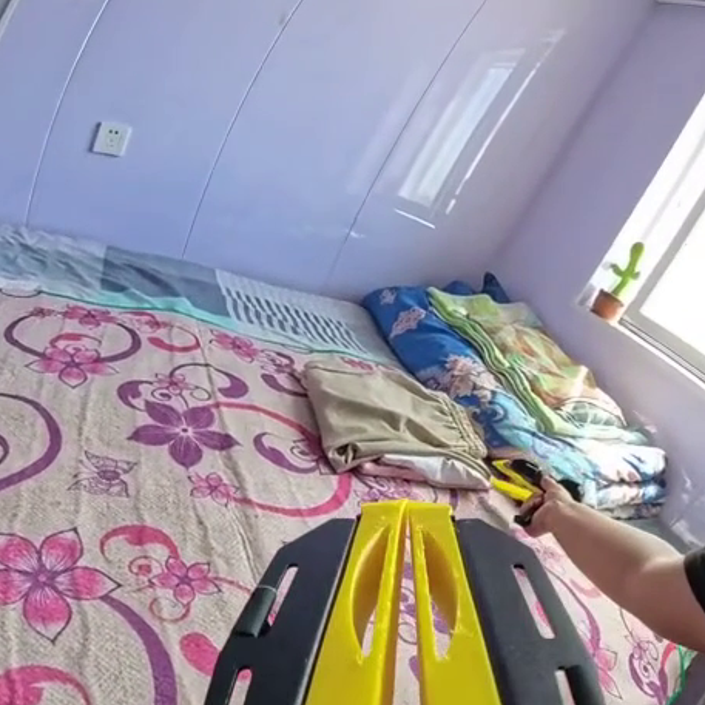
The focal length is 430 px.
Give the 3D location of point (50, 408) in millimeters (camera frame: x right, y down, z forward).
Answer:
(-463, 48, 588)

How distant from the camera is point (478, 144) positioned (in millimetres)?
1904

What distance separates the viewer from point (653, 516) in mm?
1224

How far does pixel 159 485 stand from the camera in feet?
1.771

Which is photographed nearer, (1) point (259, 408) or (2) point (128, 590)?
(2) point (128, 590)

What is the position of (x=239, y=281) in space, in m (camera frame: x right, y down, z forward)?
(-0.419, -0.278, 1.655)

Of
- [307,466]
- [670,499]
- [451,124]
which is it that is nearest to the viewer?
[307,466]

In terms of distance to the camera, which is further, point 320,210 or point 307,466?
point 320,210

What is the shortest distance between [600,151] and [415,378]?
1.530 meters

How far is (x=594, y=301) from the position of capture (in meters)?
1.784

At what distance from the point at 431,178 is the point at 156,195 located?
1.112 m

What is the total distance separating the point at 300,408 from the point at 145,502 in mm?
445

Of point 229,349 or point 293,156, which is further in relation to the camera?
point 293,156

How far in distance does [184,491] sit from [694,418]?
5.367 ft

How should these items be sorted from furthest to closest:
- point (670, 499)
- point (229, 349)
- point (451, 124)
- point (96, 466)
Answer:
point (451, 124), point (670, 499), point (229, 349), point (96, 466)

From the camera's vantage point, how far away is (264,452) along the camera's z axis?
2.297ft

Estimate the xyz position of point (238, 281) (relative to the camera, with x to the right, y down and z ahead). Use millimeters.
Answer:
(-422, -277, 1646)

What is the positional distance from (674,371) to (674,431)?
9.30 inches

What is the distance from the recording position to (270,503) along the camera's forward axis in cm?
58.3

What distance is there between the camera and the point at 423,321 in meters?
1.624

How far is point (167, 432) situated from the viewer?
2.140 ft

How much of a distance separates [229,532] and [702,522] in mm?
1555

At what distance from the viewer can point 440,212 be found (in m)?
2.003
